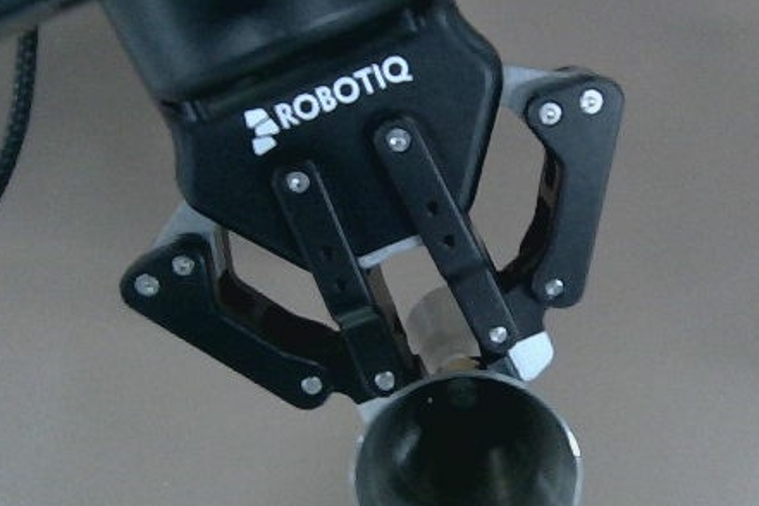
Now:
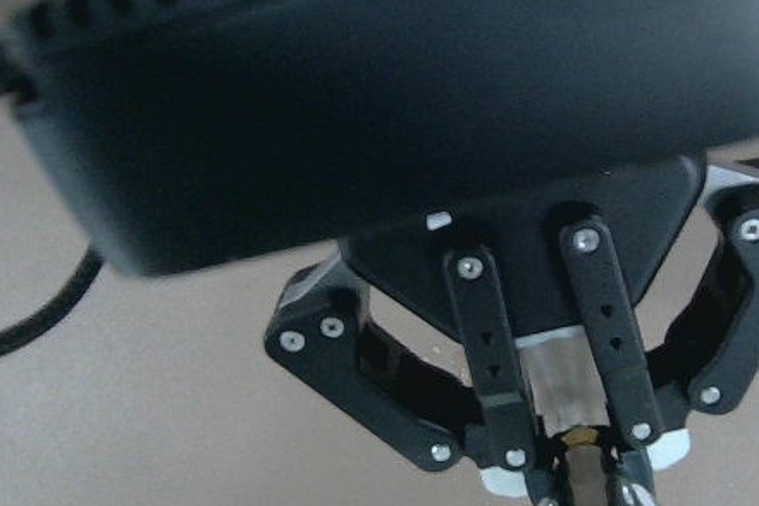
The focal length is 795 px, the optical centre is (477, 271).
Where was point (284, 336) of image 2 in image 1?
moved
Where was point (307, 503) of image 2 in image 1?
out of view
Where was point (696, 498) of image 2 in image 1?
out of view
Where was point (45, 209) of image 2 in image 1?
out of view
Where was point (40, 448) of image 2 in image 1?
out of view
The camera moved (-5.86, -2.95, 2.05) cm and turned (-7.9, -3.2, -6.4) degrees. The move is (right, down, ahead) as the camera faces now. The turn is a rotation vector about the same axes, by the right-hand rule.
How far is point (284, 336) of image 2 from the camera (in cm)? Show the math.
Match in image 1: it moved, so can't triangulate
Depth by eye ≈ 17.2 cm
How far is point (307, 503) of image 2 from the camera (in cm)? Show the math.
Match in image 1: out of view, so can't triangulate
Depth by eye ≈ 39.4 cm
